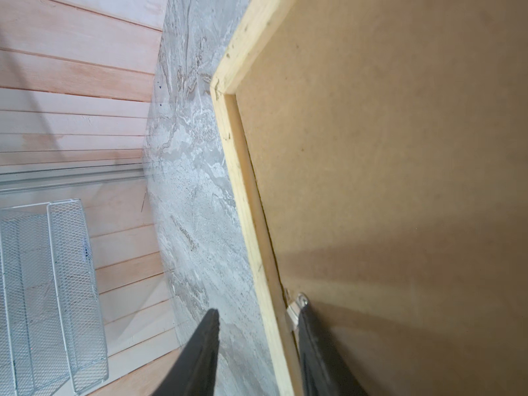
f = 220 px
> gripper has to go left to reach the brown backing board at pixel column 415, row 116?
no
